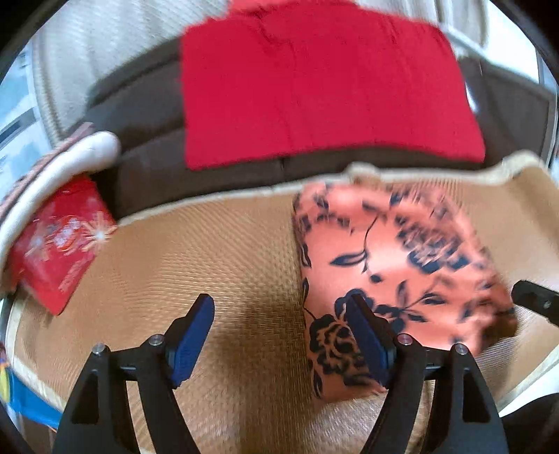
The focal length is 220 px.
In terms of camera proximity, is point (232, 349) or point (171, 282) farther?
point (171, 282)

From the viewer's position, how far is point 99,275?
315mm

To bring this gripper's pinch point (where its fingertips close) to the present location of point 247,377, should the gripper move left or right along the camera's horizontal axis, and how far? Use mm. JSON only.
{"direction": "left", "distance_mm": 30}

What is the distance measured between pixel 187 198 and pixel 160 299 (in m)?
0.302

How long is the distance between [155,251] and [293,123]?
1.280 feet

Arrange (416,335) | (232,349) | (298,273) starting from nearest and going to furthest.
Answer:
(416,335), (232,349), (298,273)

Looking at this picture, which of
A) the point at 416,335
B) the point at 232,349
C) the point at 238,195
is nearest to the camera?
the point at 416,335

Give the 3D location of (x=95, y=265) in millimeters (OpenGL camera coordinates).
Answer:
(-407, -58, -344)

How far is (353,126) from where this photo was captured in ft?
1.379

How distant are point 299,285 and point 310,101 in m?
0.409

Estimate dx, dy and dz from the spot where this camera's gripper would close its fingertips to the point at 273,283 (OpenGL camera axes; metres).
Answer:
(-0.006, -0.019, -0.129)

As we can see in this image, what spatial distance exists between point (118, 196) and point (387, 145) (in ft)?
2.336

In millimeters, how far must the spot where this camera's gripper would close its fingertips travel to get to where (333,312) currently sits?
69

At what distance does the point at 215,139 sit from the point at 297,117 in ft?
0.643

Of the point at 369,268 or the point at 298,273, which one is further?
the point at 298,273

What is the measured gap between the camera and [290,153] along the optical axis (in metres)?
0.450

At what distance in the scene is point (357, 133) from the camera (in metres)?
0.423

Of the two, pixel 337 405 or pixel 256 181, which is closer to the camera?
pixel 337 405

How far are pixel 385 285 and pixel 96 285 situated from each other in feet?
1.536

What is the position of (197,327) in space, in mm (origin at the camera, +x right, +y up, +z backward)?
(-38, -41, -89)

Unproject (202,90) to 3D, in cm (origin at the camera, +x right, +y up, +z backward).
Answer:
(-18.7, 36.9, -41.1)

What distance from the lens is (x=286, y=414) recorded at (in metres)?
0.148

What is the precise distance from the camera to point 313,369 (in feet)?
0.506

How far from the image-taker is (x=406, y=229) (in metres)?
0.201

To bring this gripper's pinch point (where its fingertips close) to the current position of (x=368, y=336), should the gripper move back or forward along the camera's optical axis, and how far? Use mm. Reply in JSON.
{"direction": "back", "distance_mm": 50}

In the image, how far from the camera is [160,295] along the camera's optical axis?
26.4cm

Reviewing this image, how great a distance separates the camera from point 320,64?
0.387m
